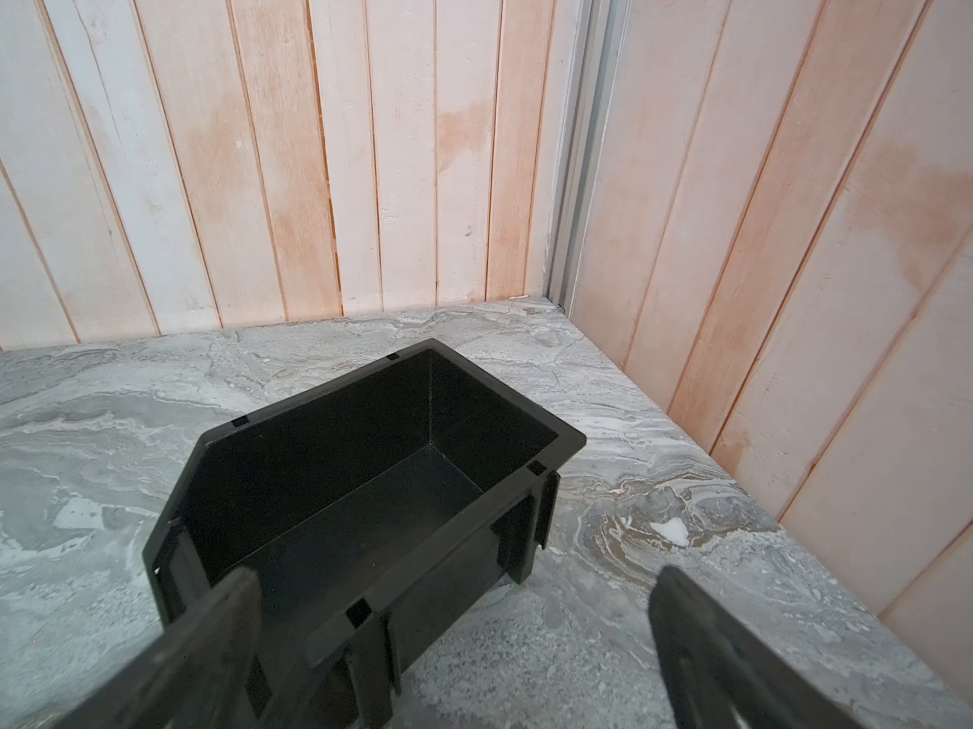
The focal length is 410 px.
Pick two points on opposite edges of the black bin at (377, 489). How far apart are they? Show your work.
Real span ≈ 14.0 cm
Opposite edges: (248, 415), (456, 618)
Span in pixels = √((456 − 248)² + (618 − 415)²) = 291 px
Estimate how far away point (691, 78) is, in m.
0.330
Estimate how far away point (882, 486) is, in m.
0.245
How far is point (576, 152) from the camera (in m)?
0.458
